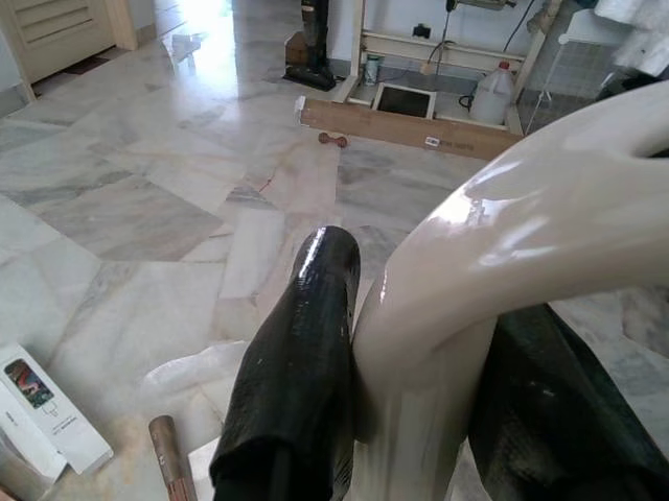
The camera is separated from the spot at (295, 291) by 7.0 cm.
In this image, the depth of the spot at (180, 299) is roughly 98.2 cm.
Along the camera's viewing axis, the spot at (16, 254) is 104.8 cm out.
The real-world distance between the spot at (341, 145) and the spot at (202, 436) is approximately 110.7 cm.
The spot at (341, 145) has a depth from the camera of 156.4 cm.
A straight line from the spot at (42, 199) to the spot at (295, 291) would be 141.6 cm long.
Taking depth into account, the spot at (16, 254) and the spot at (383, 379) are 126.4 cm apart.
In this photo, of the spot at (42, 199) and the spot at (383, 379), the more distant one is the spot at (42, 199).
